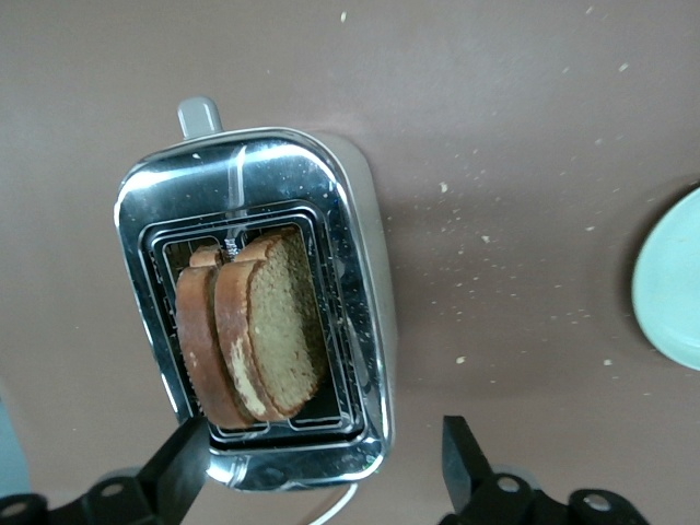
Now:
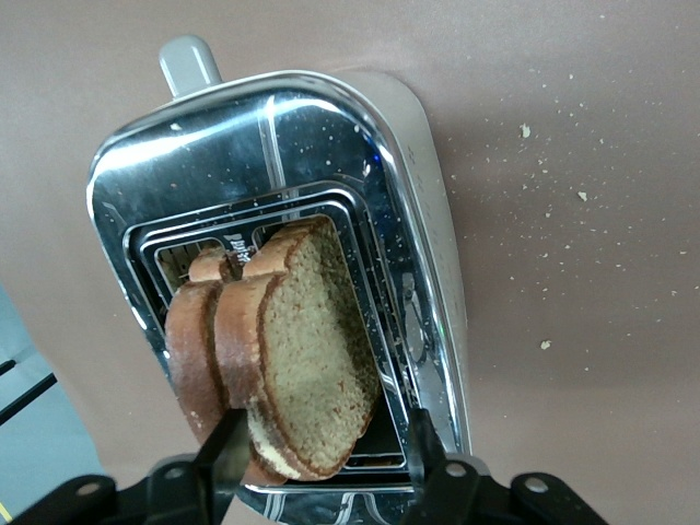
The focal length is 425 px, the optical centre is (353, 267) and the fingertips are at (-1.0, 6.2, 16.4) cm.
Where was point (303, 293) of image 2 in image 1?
[275, 278]
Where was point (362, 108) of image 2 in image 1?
[325, 155]
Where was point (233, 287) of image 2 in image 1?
[228, 265]
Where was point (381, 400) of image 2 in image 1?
[324, 378]
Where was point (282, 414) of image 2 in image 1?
[257, 356]
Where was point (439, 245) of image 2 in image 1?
[373, 256]
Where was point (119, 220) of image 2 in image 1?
[140, 219]
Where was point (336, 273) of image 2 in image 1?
[297, 272]
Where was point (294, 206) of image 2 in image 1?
[273, 216]
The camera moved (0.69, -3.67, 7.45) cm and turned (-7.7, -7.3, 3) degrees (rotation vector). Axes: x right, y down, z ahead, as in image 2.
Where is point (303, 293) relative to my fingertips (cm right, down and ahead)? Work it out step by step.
In image 1: (275, 278)
Lens distortion: small
With the camera's turn undone = (275, 278) rotated by (7.7, 7.3, -3) degrees = (329, 224)
Shift in y = 224 − 293 = -69 px
Pixels from centre = 224 − 267 = -43 px
Depth = (focal length × move down − pixels from centre × move ahead) / shift = (425 × (-3.67) − (-43) × 7.45) / (-69) = (-1559.75 − (-320.35)) / (-69) = -1239.4 / (-69) = 18.0 cm
Right of the camera = (x − centre x) × depth / focal length = (303 − 353) × 18.0 / 425 = -2.1 cm
Down from the camera = (y − centre y) × depth / focal length = (293 − 267) × 18.0 / 425 = 1.1 cm
From the fingertips = (right, down, depth) − fingertips = (-2.1, 1.1, 18.0) − (-1.0, 6.2, 16.4) = (-1.1, -5.1, 1.6) cm
Would closing now pinch that exact spot? no
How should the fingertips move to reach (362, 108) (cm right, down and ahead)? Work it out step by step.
In image 1: (325, 155)
Lens distortion: small
With the camera's turn undone = (325, 155) rotated by (7.7, 7.3, -3) degrees = (372, 92)
Shift in y = 92 − 108 = -16 px
Pixels from centre = 92 − 267 = -175 px
Depth = (focal length × move down − pixels from centre × move ahead) / shift = (425 × (-3.67) − (-175) × 7.45) / (-16) = (-1559.75 − (-1303.75)) / (-16) = -256 / (-16) = 16.0 cm
Right of the camera = (x − centre x) × depth / focal length = (362 − 353) × 16.0 / 425 = 0.3 cm
Down from the camera = (y − centre y) × depth / focal length = (108 − 267) × 16.0 / 425 = -6.0 cm
From the fingertips = (right, down, depth) − fingertips = (0.3, -6.0, 16.0) − (-1.0, 6.2, 16.4) = (1.3, -12.2, -0.4) cm
Would closing now pinch that exact spot? no
